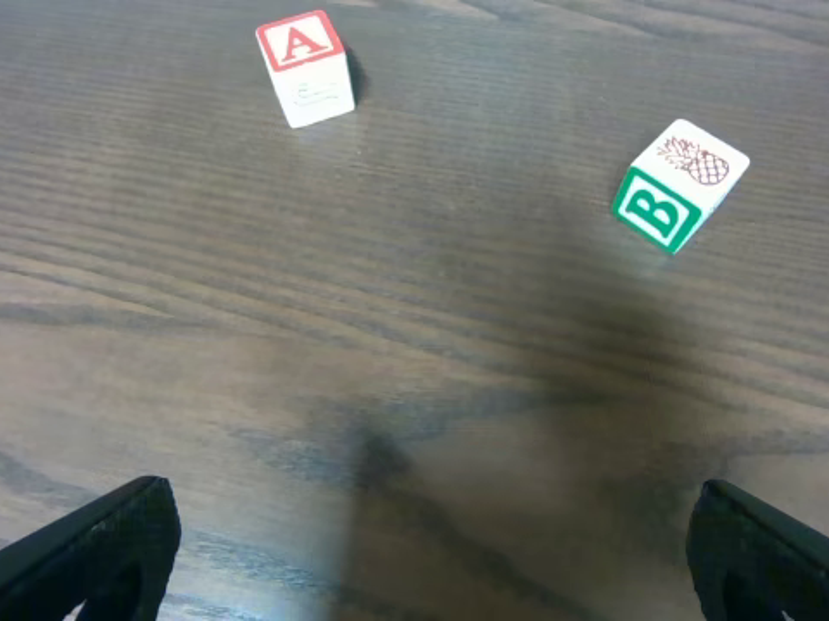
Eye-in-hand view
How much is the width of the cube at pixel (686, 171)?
Approx. 3.1 centimeters
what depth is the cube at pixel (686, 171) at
Approx. 19.1 centimeters
